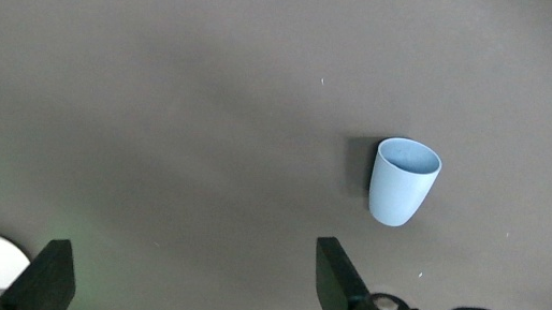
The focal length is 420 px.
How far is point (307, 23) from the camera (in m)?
0.49
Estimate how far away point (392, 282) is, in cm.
68.9
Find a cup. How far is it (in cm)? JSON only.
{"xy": [392, 188], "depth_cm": 53.4}
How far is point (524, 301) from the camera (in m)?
0.72
